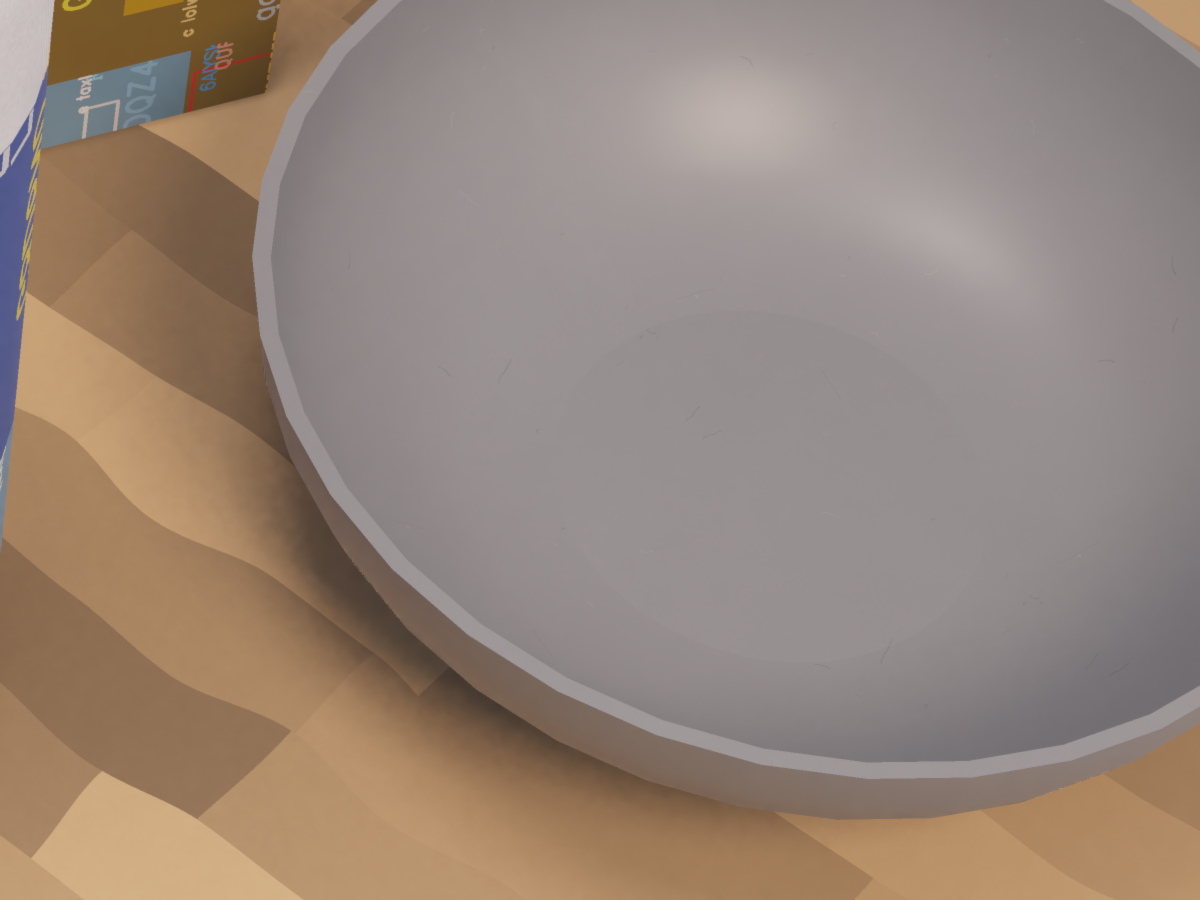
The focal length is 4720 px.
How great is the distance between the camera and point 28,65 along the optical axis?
2.040ft

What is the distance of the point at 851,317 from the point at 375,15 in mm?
104

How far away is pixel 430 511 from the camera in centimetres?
78.4

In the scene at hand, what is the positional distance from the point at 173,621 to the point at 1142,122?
0.193 m

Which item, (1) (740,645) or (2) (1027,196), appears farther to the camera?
(2) (1027,196)

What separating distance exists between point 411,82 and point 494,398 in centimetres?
5.6

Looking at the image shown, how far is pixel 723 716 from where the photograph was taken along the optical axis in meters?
0.774

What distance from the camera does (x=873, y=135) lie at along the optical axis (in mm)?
843

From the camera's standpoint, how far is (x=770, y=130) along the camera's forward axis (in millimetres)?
842

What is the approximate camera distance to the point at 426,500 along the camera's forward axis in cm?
78.5

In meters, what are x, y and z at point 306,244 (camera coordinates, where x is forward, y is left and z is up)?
(0.784, 0.049, 0.034)

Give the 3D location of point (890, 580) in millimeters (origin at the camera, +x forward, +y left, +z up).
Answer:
(799, -49, -22)

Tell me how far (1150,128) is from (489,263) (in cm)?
11.8

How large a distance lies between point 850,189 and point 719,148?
0.025 m

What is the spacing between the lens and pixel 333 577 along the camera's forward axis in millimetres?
786

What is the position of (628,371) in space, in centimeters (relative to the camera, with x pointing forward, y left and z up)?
(81.8, -0.5, 1.4)

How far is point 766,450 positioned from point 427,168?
0.076 metres

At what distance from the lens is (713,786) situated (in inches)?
28.42

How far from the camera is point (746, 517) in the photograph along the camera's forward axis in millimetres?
803

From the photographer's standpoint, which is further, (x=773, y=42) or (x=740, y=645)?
(x=773, y=42)
